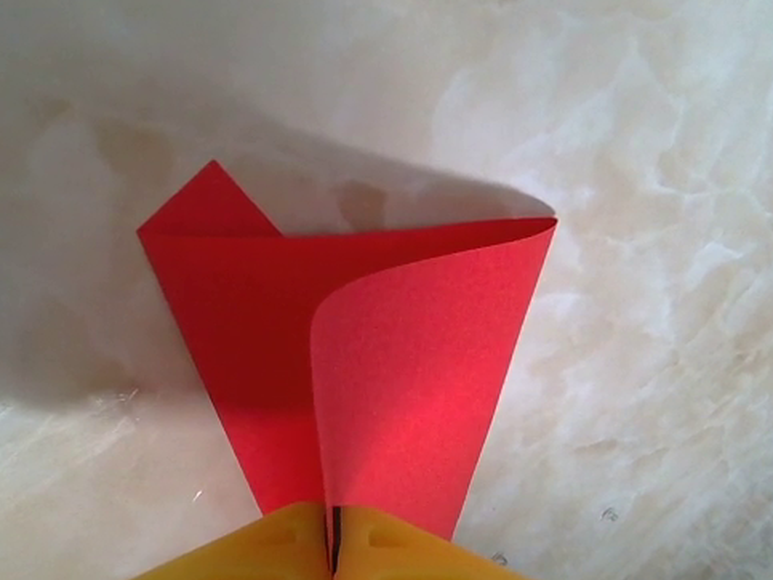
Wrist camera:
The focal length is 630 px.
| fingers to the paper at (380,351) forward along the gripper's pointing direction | 3.0 cm |
